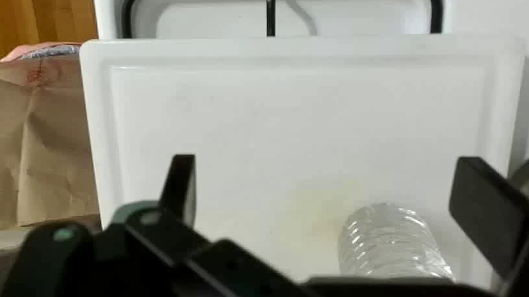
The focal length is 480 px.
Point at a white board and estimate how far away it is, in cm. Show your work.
Pixel: (328, 124)
Opposite edges: (92, 148), (507, 162)
Apparent size = √((507 - 92)² + (162 - 148)²) = 415 px
Real size ≈ 28.5 cm
Depth = focal length × real size / apparent size = 480 × 28.5 / 415 = 33.0 cm
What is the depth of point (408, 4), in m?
0.315
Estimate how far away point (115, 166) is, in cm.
35.3
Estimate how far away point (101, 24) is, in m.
0.344
